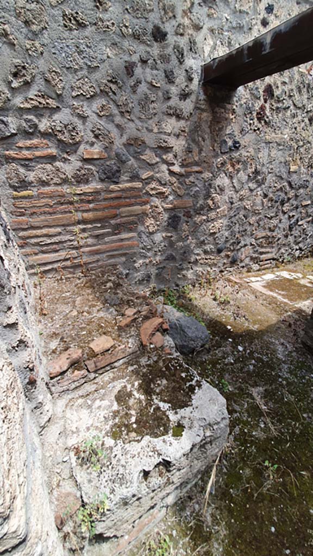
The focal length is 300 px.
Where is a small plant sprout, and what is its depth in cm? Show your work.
Position in the image: (92, 514)
Edge pixels: (82, 532), (105, 493)
Span in pixels = √((105 − 82)² + (532 − 493)²) = 45 px
Actual span ≈ 12.0 cm
Distance from the camera = focal length × actual span / span in pixels = 300 × 12.0 / 45 = 80.0 cm
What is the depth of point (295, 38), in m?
1.152
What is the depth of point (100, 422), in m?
0.919
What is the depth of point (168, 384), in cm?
102.0
